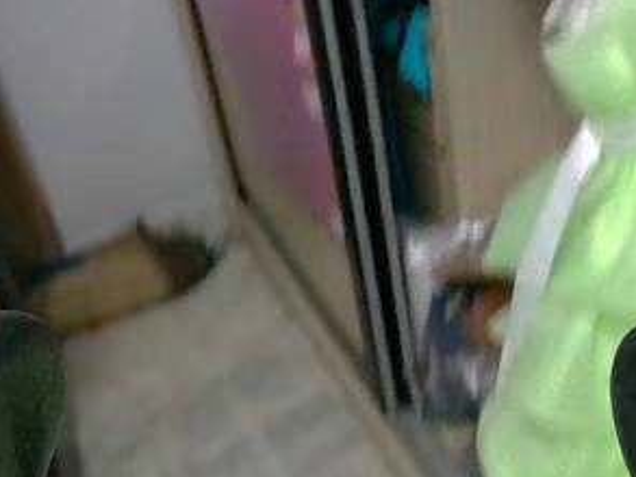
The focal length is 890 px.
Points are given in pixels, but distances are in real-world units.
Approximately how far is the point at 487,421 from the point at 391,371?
0.326 m

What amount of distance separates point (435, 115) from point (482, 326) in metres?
0.233

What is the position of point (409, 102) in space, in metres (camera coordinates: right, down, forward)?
(0.100, -0.148, 0.996)

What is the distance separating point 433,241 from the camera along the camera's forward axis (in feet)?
3.220

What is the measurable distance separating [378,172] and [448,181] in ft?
0.269

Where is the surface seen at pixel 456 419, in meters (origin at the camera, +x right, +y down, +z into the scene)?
(0.157, 0.205, 0.995)

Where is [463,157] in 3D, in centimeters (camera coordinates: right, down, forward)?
(15.2, -8.4, 94.5)

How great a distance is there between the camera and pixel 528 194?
74.3 cm

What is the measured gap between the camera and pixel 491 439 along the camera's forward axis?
0.747 m

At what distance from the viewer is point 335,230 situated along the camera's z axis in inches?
42.77

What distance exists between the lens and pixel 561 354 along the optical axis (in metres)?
0.685

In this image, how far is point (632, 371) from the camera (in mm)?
98

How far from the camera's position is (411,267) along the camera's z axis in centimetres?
99.2

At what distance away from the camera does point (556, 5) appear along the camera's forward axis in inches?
25.76

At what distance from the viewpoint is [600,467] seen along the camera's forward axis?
2.211 feet

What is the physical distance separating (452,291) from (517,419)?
257 millimetres
